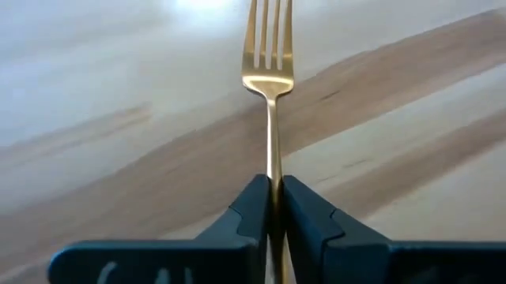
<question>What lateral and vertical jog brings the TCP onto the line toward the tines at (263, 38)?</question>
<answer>left by 0.6 cm; up by 6.2 cm</answer>
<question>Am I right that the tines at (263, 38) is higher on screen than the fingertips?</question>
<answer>yes</answer>
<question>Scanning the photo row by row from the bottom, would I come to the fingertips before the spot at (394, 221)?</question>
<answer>no</answer>
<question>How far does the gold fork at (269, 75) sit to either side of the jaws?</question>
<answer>left by 0.3 cm</answer>
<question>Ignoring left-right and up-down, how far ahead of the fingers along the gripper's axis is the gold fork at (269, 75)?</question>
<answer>3.8 cm</answer>
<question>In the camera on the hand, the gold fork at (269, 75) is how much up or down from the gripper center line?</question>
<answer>up by 4.4 cm</answer>
